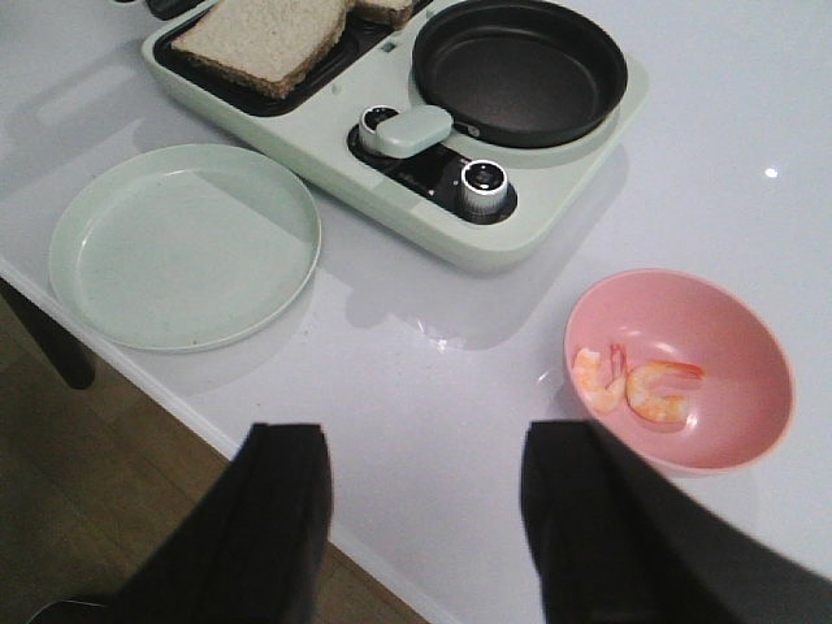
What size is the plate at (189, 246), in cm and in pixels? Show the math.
Real size ~ 18.1 cm
Opposite edges: (51, 248), (319, 248)
Apparent size = 319 - 51 = 268 px
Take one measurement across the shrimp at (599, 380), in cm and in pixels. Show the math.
Real size ~ 3.8 cm
Opposite edges: (599, 352), (599, 411)
Apparent size = 411 - 352 = 59 px
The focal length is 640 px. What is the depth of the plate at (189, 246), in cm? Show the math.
Distance = focal length * real size / apparent size = 640 * 18.1 / 268 = 43.2 cm
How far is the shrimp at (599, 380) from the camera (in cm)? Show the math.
Distance = focal length * real size / apparent size = 640 * 3.8 / 59 = 41.2 cm
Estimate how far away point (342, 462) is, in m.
0.394
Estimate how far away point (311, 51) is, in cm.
48.3
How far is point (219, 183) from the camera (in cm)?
49.9
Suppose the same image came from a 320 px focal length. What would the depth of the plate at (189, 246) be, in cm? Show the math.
Distance = focal length * real size / apparent size = 320 * 18.1 / 268 = 21.6 cm
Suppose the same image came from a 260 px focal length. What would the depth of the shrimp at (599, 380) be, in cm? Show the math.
Distance = focal length * real size / apparent size = 260 * 3.8 / 59 = 16.7 cm
